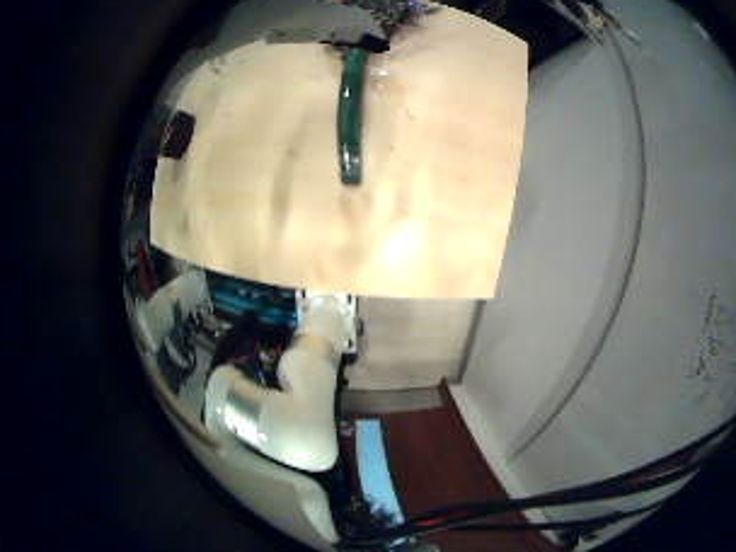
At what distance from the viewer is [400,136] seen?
0.268m

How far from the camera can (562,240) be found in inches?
17.56

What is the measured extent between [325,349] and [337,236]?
0.193m

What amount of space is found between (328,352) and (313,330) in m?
0.050

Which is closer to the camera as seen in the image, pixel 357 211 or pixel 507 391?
pixel 357 211

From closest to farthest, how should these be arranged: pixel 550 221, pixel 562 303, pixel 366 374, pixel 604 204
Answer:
pixel 604 204 → pixel 562 303 → pixel 550 221 → pixel 366 374

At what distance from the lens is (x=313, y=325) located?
1.146ft

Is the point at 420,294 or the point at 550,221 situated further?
the point at 550,221

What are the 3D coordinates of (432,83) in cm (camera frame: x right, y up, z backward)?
(8.0, 36.9, -21.8)

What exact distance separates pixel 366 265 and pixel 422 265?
0.108 m

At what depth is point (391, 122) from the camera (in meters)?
0.260

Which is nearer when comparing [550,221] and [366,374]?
[550,221]

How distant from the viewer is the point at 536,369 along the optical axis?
1.894 ft

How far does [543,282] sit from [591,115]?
0.860 meters

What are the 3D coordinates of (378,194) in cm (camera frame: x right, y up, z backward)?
(1.2, 14.2, -31.0)

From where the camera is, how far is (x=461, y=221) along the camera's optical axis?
31.2cm

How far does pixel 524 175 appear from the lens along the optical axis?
646 millimetres

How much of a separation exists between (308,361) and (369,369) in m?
1.238

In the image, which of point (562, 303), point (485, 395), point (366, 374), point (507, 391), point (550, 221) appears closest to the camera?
point (562, 303)

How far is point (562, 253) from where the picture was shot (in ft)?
1.474

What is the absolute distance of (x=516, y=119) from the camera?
0.210 m

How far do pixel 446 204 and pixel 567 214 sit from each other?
67.2 cm

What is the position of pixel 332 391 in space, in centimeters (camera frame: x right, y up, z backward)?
(-6.6, -17.2, -27.0)
